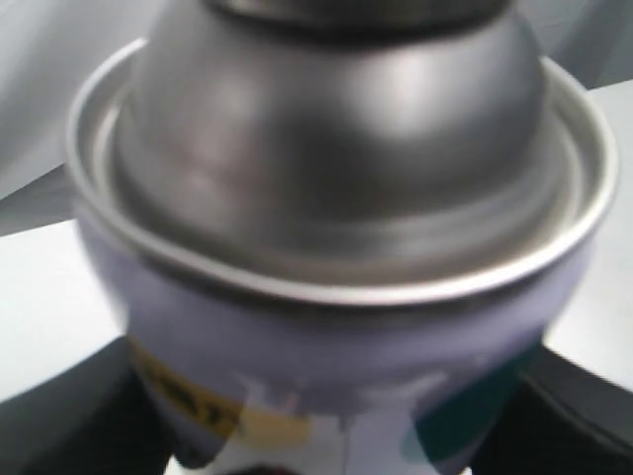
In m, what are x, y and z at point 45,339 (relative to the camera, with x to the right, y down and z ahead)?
(-0.211, 0.098, 0.387)

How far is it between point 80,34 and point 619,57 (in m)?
0.916

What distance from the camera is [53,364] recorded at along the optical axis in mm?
372

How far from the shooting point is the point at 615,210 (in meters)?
0.436

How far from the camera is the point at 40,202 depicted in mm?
689

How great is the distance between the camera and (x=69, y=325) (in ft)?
1.294

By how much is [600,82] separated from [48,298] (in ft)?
3.263

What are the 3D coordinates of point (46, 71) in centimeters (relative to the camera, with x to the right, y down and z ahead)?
(-31.8, -17.1, 58.4)

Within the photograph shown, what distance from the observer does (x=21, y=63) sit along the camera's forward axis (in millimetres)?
567

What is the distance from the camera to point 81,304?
407mm

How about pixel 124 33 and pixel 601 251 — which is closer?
pixel 601 251

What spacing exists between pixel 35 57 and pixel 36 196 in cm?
21.2

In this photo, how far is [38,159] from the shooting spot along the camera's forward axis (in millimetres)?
651

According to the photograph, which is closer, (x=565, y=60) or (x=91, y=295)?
(x=91, y=295)

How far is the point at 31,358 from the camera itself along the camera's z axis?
37.6 cm

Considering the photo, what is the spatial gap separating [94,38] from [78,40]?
0.057 feet

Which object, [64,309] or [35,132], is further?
[35,132]
